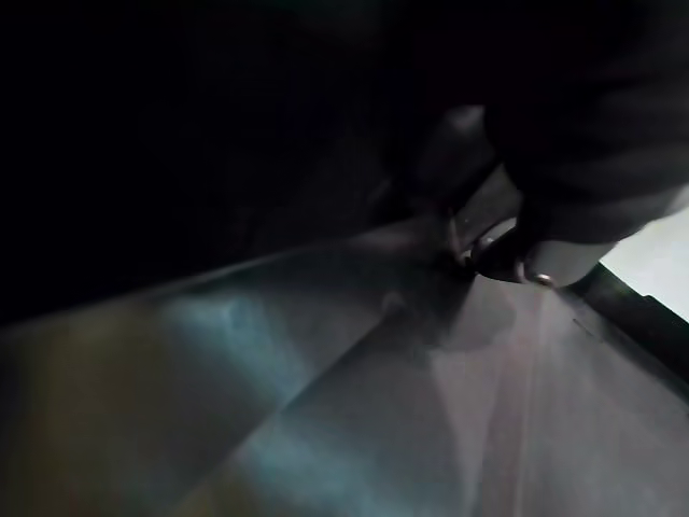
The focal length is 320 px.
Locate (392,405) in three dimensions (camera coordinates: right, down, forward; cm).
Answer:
(0.8, 2.8, 6.7)

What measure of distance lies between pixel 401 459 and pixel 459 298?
5.4 cm

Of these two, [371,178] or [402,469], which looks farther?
[371,178]

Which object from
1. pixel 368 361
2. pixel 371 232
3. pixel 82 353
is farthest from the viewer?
pixel 371 232

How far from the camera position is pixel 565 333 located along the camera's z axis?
0.13m

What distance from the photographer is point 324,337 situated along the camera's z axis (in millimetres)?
68

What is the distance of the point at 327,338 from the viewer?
6.8 cm

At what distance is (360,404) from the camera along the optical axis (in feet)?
0.21

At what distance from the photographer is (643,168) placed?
49 mm

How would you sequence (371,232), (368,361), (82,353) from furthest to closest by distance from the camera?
1. (371,232)
2. (368,361)
3. (82,353)

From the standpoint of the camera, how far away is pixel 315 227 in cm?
7.9

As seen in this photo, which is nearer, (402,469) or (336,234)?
(402,469)

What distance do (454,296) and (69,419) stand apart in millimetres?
91

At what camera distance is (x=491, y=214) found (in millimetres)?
108

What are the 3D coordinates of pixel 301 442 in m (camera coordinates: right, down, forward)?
(-0.009, 0.028, 0.054)

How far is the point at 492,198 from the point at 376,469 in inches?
3.44

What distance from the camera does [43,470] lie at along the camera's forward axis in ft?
0.13

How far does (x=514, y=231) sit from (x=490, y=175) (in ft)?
0.11

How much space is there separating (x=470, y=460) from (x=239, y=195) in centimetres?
7.4

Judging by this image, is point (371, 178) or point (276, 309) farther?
point (371, 178)

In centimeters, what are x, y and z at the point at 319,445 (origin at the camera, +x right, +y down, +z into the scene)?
(-0.6, 2.9, 5.5)

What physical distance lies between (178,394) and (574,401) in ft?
0.38

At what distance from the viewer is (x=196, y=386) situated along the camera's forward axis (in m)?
0.05
